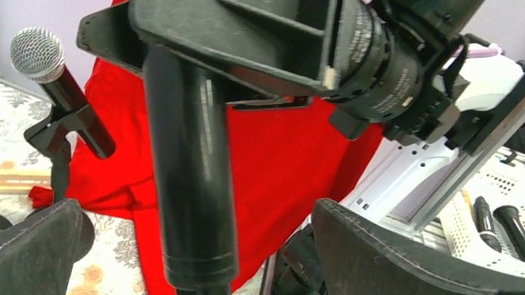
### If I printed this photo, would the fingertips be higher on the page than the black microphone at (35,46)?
No.

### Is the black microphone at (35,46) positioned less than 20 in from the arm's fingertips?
Yes.

